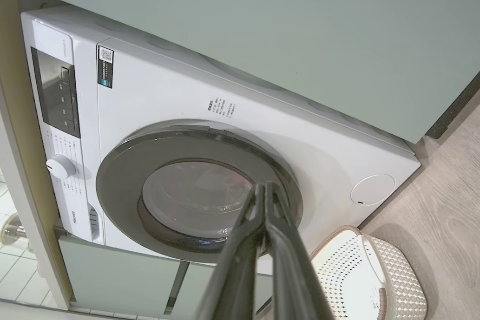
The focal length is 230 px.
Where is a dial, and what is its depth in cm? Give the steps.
Location: (60, 166)
Edge pixels: (53, 156), (67, 177)
Size in the image = √((67 − 53)² + (177 − 156)²) = 25 px
True size ≈ 5.6 cm
Depth = focal length × true size ÷ size in the image = 230 × 5.6 ÷ 25 = 51.5 cm
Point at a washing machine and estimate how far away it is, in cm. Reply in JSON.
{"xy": [169, 130], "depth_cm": 42.2}
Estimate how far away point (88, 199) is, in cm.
57.6
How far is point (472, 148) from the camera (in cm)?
46.0
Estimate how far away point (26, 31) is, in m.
0.362
